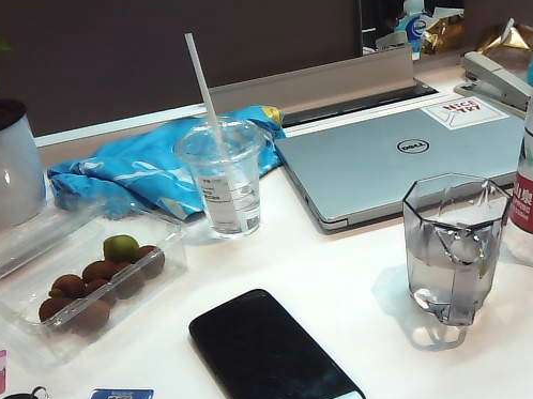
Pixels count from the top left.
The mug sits 35.0 centimetres from the camera.
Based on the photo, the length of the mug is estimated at 11.7 centimetres.
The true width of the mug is 7.1 centimetres.
